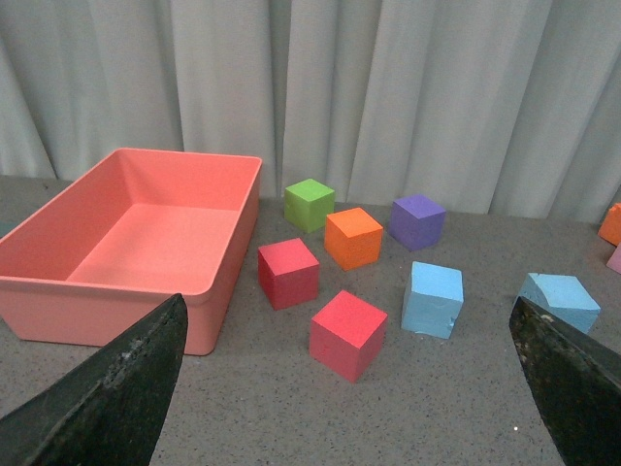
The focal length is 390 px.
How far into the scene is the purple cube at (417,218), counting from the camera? 582 millimetres
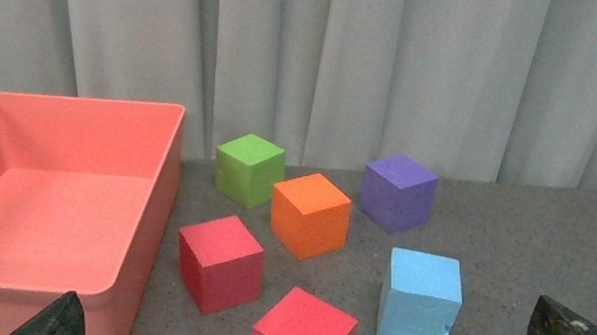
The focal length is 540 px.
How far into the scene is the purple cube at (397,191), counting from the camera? 585 millimetres
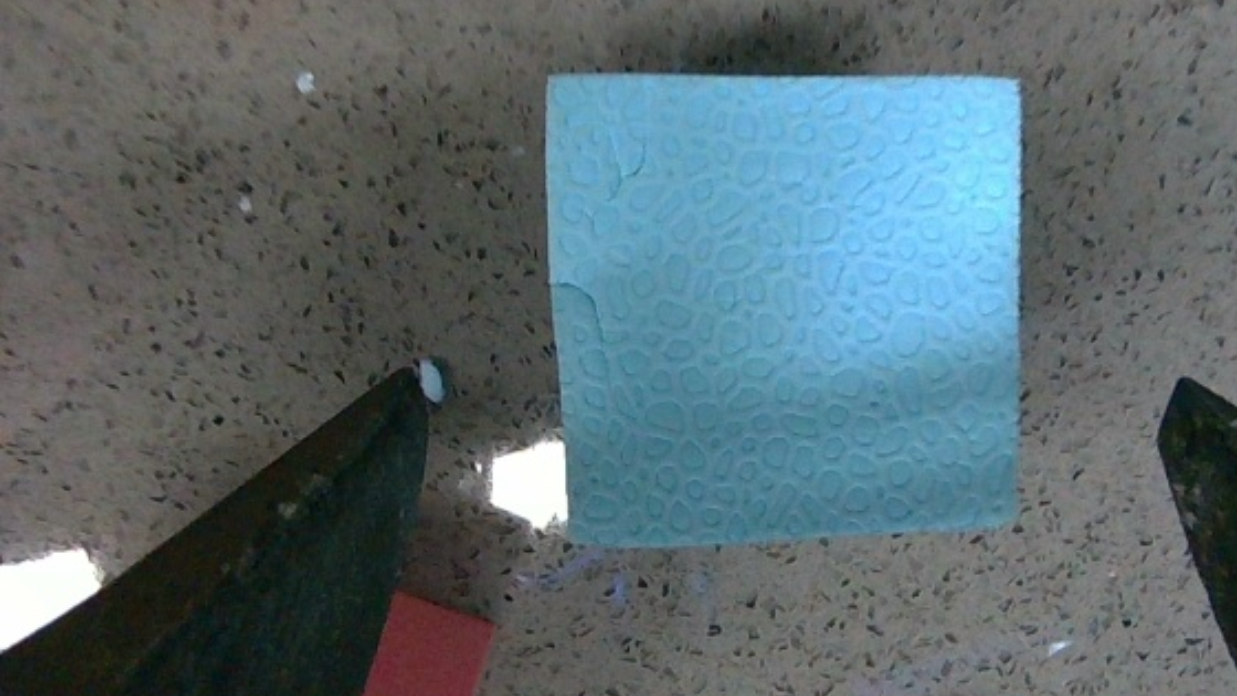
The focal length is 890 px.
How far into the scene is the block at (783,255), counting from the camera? 107 millimetres
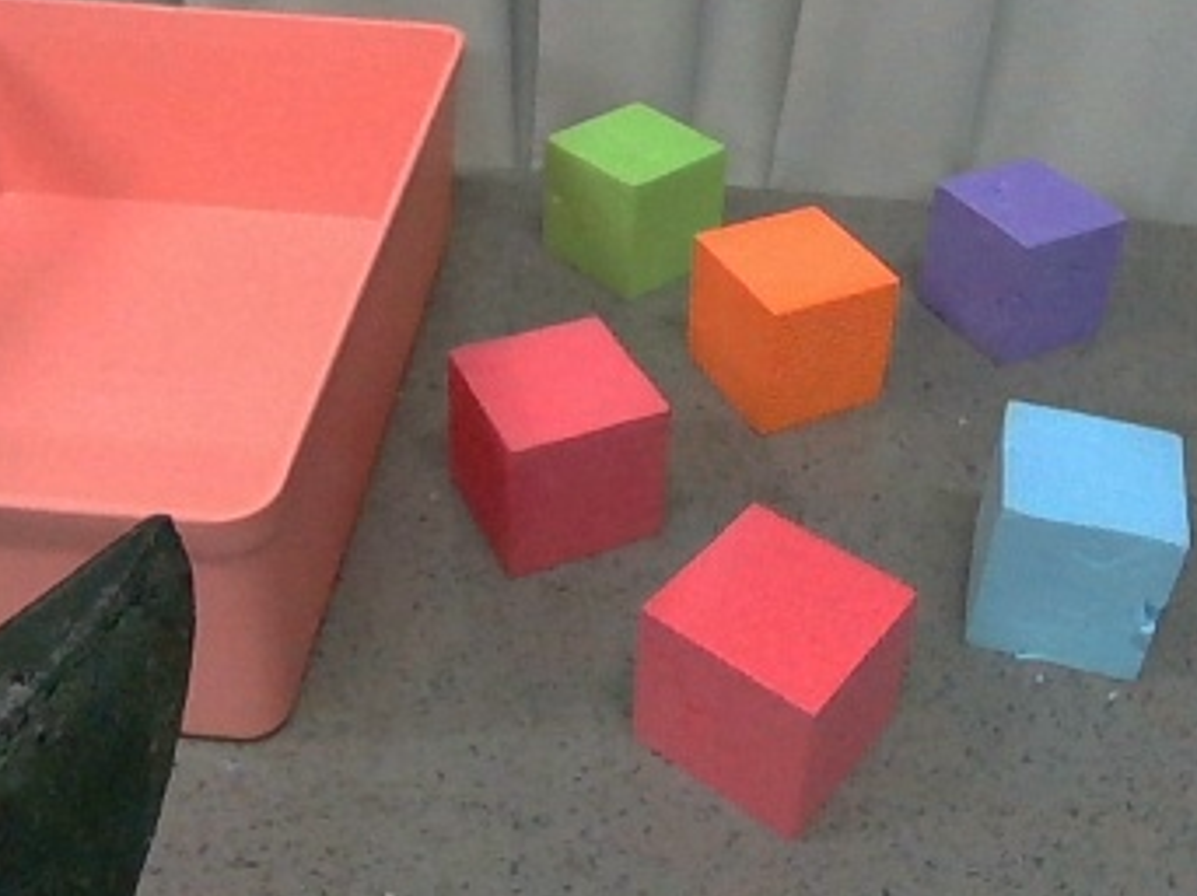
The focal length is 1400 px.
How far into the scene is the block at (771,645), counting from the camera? 394 millimetres
